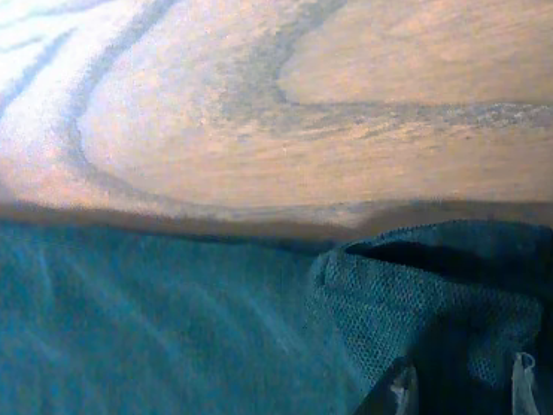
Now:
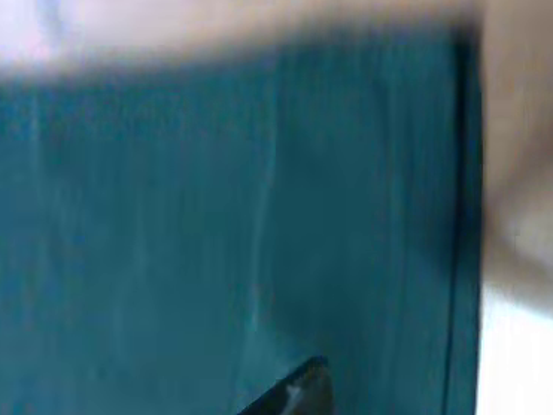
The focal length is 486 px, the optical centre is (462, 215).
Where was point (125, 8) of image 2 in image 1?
[160, 148]
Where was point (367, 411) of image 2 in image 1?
out of view
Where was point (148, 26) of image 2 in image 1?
[183, 169]
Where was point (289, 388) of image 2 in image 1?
on the gripper
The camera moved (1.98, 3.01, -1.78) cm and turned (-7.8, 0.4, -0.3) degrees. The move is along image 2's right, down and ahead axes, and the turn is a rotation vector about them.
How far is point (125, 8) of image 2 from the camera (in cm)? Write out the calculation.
Same point in image 1: (160, 148)
Lens distortion: small
With the camera's turn undone = (160, 148) rotated by (7.8, -0.4, 0.3) degrees = (147, 77)
Shift in y = 77 - 8 = 69 px
Pixels from centre = 77 - 215 = -138 px
Depth = (focal length · move down - pixels from centre · move ahead) / shift = (486 · 3.01 - (-138) · (-1.78)) / 69 = (1462.86 - 245.64) / 69 = 1217.22 / 69 = 17.6 cm
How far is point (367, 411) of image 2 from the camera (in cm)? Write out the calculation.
Same point in image 1: out of view, so can't triangulate
Depth by eye ≈ 13.8 cm
